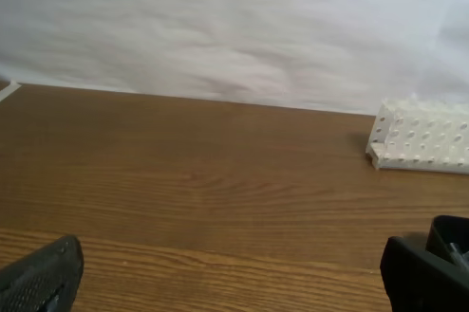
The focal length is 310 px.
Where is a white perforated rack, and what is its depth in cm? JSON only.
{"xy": [431, 136], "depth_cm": 43.6}
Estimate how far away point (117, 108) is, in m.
0.587
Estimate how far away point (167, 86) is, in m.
0.640
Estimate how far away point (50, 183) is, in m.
0.386
